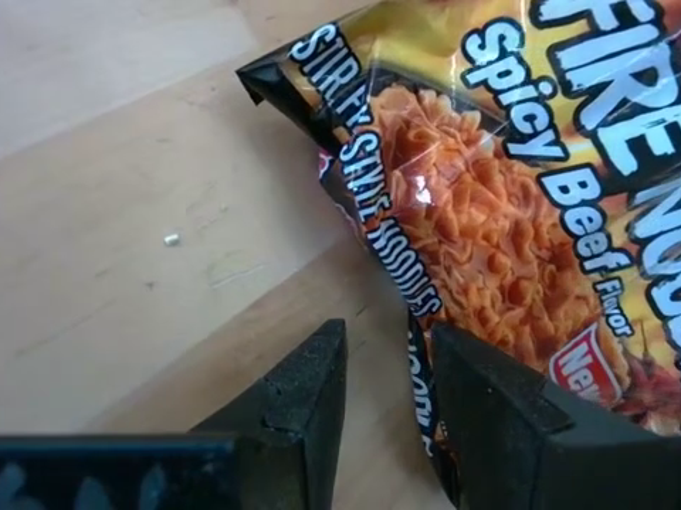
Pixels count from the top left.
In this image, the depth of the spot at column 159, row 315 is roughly 0.091 m.
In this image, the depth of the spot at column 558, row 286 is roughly 0.098 m.
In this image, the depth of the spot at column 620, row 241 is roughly 0.094 m.
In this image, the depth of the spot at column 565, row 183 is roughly 0.090 m.
